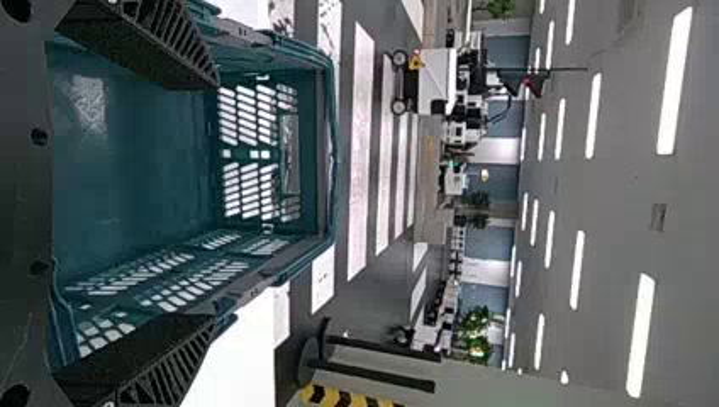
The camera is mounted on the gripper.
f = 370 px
**What's the camera's distance to the white wheeled machine at (434, 82) in metres? Just the number.**
4.13

**What distance is pixel (397, 326) from the camera at in metres? Just the number.**
5.85

**Work out how far pixel (475, 85) is from the camera's viewpoint. Answer in metres. Just the number.**
9.30

**What's the distance from my viewpoint to pixel (616, 112) in metres? Just the number.**
4.71

**How far is pixel (183, 206) from me, looking through this camera in metres? Just the number.**
0.41

**How much extra depth does pixel (462, 165) have over pixel (574, 368) in metres? Just the number.**
3.71

